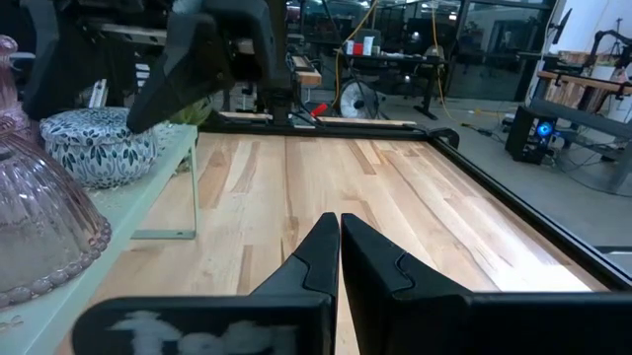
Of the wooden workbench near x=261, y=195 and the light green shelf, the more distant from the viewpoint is the wooden workbench.
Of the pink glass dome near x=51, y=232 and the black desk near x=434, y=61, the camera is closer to the pink glass dome.
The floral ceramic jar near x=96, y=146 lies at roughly 19 cm from the camera.
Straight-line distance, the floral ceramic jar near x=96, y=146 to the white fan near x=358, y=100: 343 cm.
